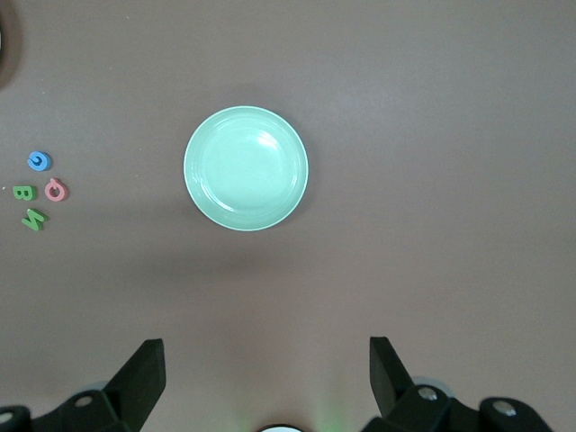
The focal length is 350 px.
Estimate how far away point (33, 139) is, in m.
0.574
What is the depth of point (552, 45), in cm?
53.7
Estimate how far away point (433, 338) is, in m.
0.636
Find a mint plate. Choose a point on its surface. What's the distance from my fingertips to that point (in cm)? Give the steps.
Where the fingertips would meet: pixel (267, 344), depth: about 16.4 cm
Mint plate: pixel (246, 168), depth: about 57.6 cm
Ahead = object depth - fingertip depth = 57.6 - 16.4 = 41.2 cm
Right of the fingertips: about -6.2 cm
Down from the fingertips: about -14.0 cm
Straight-line distance = sqrt(ahead^2 + right^2 + down^2) = sqrt(41.2^2 + (-6.2)^2 + (-14.0)^2) = 44.0 cm
